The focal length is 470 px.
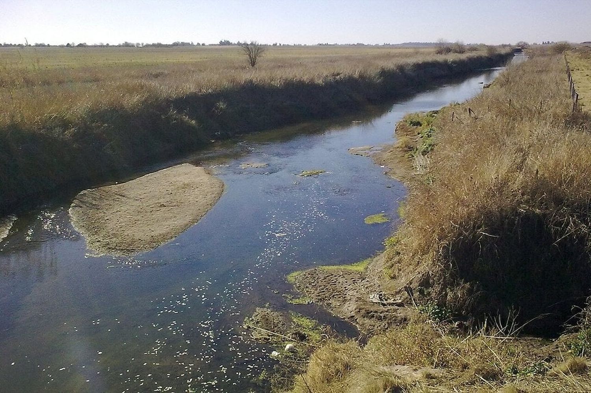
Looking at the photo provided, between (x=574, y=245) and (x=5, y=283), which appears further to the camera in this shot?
(x=5, y=283)

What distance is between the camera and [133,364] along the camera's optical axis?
24.3 feet

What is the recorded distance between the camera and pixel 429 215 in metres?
9.12

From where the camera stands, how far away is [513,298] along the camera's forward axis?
8.11 meters

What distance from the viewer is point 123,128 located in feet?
68.4

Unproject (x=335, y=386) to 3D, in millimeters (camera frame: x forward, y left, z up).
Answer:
(5934, -509, -2416)

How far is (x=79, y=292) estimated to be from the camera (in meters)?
9.66

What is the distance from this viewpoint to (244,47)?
45.8 m

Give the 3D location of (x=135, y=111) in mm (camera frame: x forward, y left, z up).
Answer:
(21844, 7483, 3968)

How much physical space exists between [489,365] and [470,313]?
8.56 feet

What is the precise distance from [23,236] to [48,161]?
5.02 metres

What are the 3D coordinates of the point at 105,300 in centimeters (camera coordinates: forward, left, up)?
(928, 378, -208)

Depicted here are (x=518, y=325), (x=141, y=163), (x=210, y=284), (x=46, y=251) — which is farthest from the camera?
(x=141, y=163)

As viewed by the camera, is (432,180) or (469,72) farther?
(469,72)

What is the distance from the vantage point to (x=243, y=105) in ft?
93.6

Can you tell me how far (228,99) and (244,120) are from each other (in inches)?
64.8

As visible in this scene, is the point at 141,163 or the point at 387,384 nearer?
the point at 387,384

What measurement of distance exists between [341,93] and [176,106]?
1447 cm

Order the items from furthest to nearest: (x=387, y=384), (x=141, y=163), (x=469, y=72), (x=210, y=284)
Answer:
(x=469, y=72) → (x=141, y=163) → (x=210, y=284) → (x=387, y=384)

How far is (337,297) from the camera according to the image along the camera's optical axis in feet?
30.0

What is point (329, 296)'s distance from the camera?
922cm

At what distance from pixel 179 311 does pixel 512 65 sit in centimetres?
4029

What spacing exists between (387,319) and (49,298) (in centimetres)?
673
